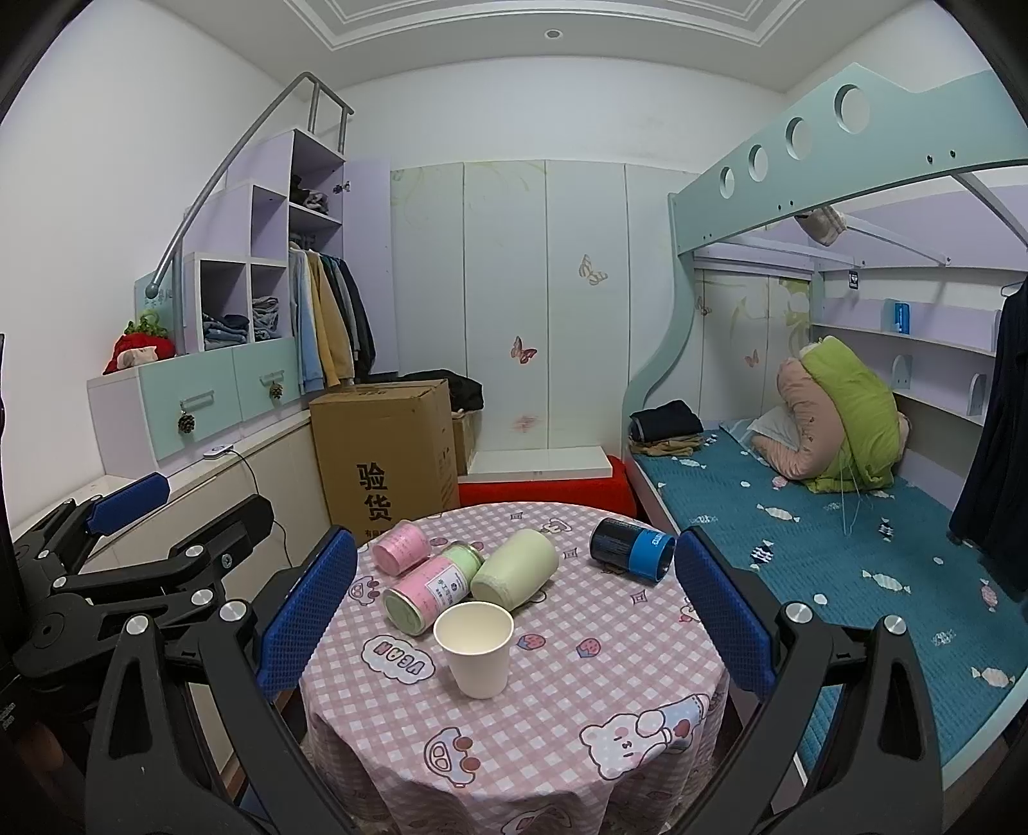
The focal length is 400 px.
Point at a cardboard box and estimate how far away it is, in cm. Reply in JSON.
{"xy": [466, 421], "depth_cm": 178.7}
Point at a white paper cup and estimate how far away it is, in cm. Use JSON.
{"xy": [473, 633], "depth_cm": 35.5}
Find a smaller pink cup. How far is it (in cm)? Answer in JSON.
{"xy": [405, 546], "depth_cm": 55.1}
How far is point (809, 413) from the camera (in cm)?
126.0
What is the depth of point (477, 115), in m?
1.63
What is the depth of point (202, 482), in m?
0.76
